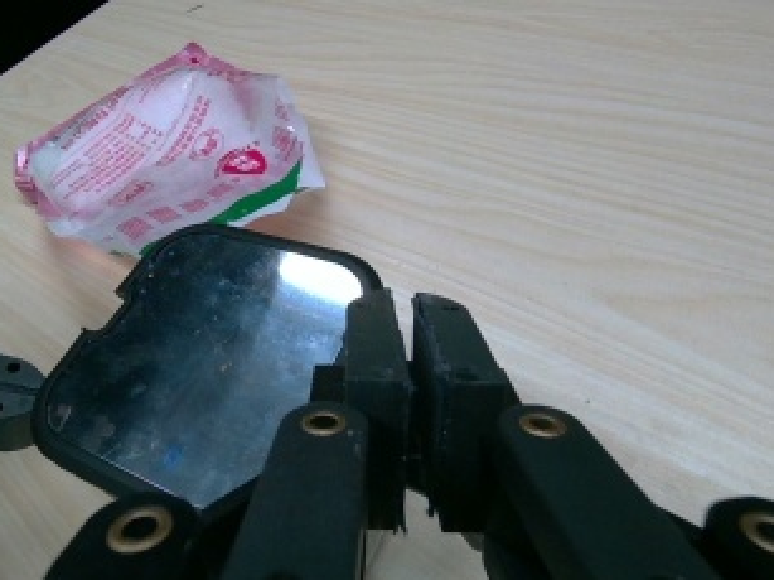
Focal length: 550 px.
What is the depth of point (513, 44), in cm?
33.2
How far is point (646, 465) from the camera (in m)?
0.18
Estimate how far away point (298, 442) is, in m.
0.07
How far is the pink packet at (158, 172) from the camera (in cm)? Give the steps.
Actual size ≈ 13.0 cm
Edges: (56, 233), (290, 94)
Size in the image = √((290 − 56)² + (233 − 94)²) = 272 px
Depth = focal length × actual size ÷ size in the image = 550 × 13.0 ÷ 272 = 26.3 cm
